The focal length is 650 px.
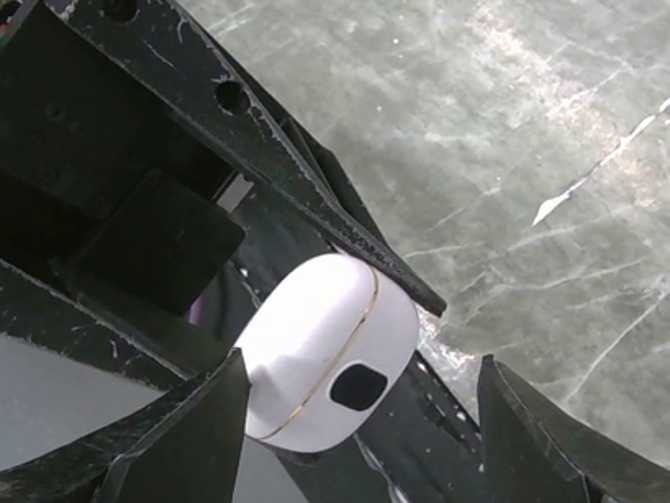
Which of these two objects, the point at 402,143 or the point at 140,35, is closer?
the point at 140,35

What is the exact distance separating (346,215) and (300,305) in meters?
0.032

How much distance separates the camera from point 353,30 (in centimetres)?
43.6

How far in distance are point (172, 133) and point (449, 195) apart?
0.768ft

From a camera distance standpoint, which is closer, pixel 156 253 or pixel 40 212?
pixel 40 212

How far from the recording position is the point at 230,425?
13.4 cm

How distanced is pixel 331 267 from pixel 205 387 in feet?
0.162

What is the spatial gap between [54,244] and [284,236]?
249mm

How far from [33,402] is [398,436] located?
0.999 feet

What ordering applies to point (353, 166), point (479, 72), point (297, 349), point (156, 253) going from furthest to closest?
point (353, 166) > point (479, 72) > point (156, 253) > point (297, 349)

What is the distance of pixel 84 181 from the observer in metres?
0.183

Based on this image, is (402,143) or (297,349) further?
(402,143)

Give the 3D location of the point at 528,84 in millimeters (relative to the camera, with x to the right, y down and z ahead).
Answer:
(115, -99, 382)

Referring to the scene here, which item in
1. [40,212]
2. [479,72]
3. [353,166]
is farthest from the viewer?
[353,166]

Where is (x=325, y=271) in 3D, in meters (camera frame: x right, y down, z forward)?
(-0.002, 0.005, 0.160)

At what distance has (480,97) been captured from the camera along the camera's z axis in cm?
39.3

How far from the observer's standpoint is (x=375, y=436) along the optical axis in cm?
39.3

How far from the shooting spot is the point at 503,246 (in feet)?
1.235

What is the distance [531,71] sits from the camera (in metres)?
0.382

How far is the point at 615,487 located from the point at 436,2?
0.388m

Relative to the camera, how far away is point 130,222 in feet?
0.646

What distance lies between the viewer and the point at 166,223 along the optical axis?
205mm

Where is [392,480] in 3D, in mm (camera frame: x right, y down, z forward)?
(35, 141, 385)
